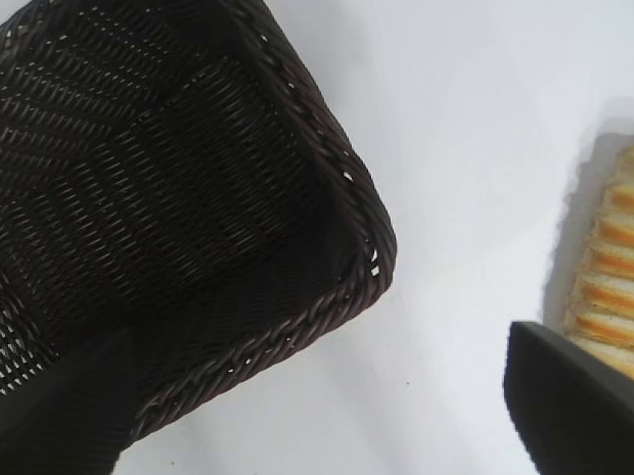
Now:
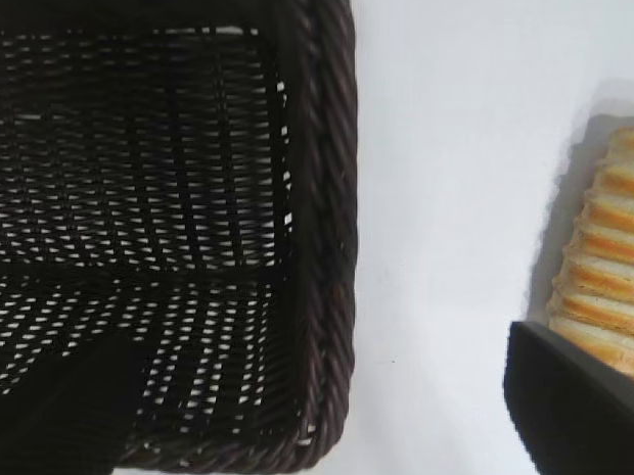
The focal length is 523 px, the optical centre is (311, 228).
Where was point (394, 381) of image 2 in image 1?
[408, 402]
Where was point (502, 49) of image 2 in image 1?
[507, 71]
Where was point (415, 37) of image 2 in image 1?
[421, 62]
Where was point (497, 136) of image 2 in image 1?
[505, 156]
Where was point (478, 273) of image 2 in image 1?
[490, 292]
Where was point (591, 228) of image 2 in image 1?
[602, 246]
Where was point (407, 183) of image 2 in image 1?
[417, 204]
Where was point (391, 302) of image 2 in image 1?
[403, 323]
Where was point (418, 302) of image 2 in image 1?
[431, 323]
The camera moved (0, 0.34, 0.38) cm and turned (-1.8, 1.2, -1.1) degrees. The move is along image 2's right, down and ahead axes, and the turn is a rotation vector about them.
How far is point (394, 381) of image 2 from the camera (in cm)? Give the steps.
Same point in image 1: (408, 402)
Lens distortion: small
Corrected for the turn = (408, 402) rotated by (1.8, -1.2, 1.1) degrees = (393, 385)
Parallax in y = 385 - 381 = 4 px, too small to triangulate
Estimated depth ≈ 30.7 cm
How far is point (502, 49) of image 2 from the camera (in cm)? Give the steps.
Same point in image 1: (507, 71)
Lens distortion: small
Corrected for the turn = (507, 71) rotated by (1.8, -1.2, 1.1) degrees = (500, 58)
Parallax in y = 58 - 49 = 9 px, too small to triangulate
Estimated depth ≈ 27.9 cm
